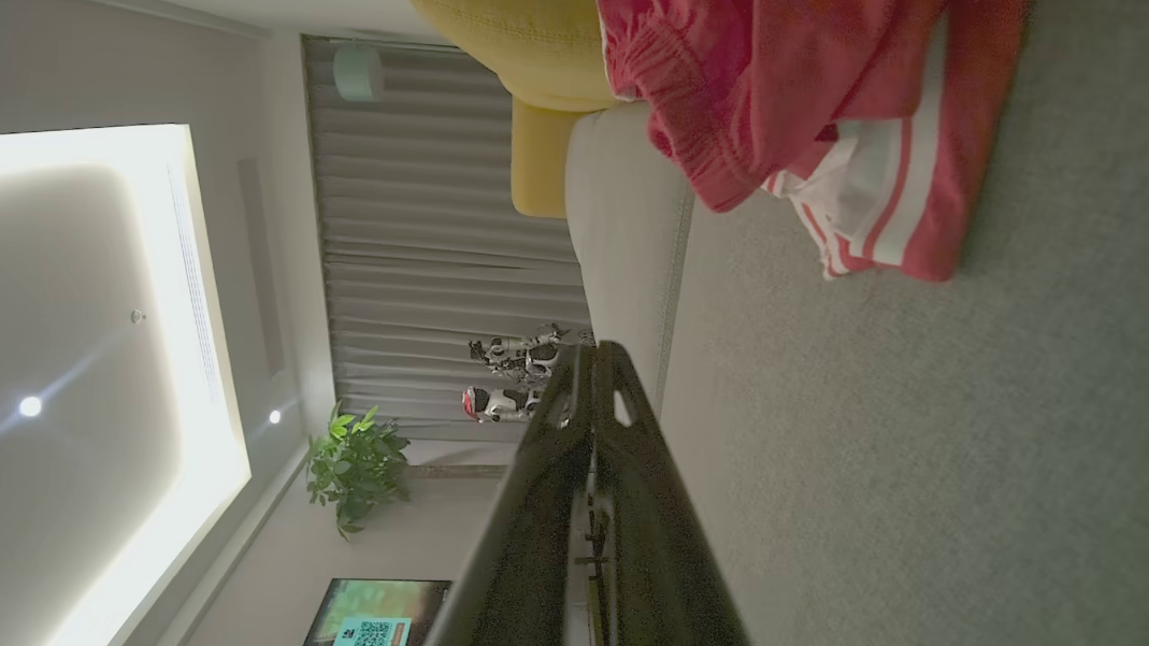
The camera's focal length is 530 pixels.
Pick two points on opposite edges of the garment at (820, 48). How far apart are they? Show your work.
True size ≈ 14.3 cm
Endpoints: (597, 1), (1006, 88)
Size in pixels = √((1006 - 597)² + (88 - 1)²) = 418 px
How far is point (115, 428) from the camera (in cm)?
246.7
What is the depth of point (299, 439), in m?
4.292
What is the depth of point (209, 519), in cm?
309.4
